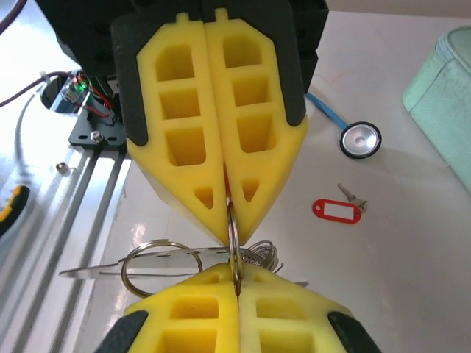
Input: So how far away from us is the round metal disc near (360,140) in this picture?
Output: 33.8 centimetres.
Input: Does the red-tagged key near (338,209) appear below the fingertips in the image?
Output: No.
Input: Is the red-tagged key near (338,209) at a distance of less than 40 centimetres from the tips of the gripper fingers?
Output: Yes.
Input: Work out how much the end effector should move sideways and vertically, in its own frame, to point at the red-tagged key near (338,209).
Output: 10.5 centimetres to the right and 9.3 centimetres down.
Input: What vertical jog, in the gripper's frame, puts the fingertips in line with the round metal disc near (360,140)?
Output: 4.2 centimetres down.
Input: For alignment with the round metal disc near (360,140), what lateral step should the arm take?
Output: 14.5 centimetres to the right.
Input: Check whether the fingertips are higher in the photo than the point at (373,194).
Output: No.
